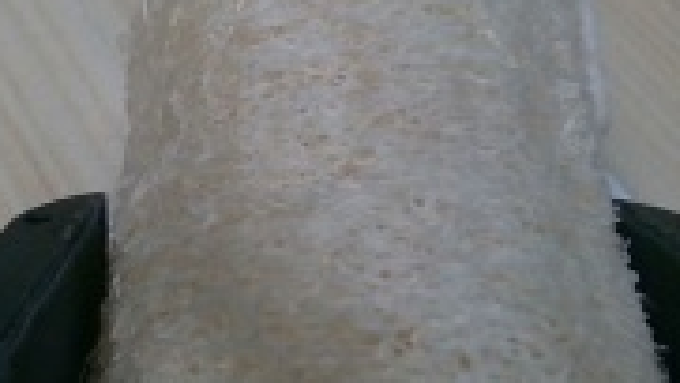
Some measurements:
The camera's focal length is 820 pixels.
- What distance separates point (x=415, y=268) from the camera? Reply in plain English.
- It's roughly 71 mm from the lens.
- Give me the depth of point (x=155, y=283). Reply in plain English.
- That's 78 mm.
- Given point (x=182, y=58) and point (x=388, y=351), return the one farther from the camera. Reply in plain English.
- I think point (x=182, y=58).
- Is point (x=343, y=76) at less than 56 mm from the camera? Yes or no?
- No.
- Guess how far point (x=595, y=245) is from the lens. Reply in plain English.
- I'd estimate 84 mm.
- Point (x=415, y=268) is how far from point (x=212, y=272)? Reply in plain English.
- Roughly 19 mm.
